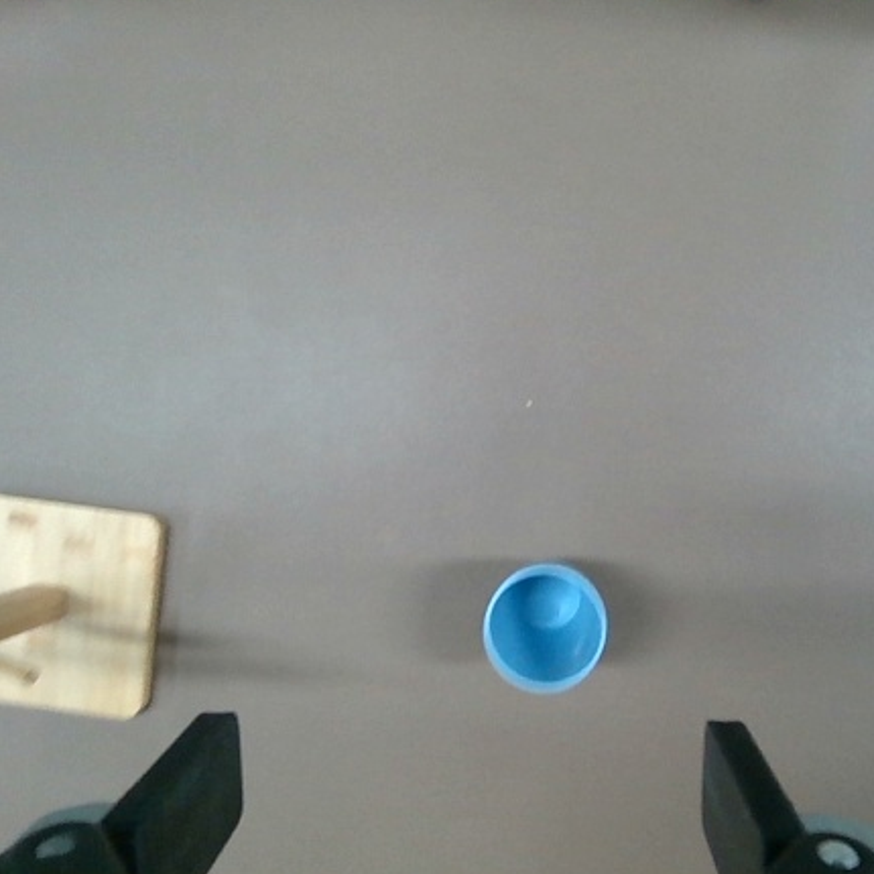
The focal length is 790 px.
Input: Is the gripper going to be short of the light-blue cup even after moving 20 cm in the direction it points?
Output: Yes.
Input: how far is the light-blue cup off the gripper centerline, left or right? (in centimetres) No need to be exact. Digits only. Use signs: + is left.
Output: -3
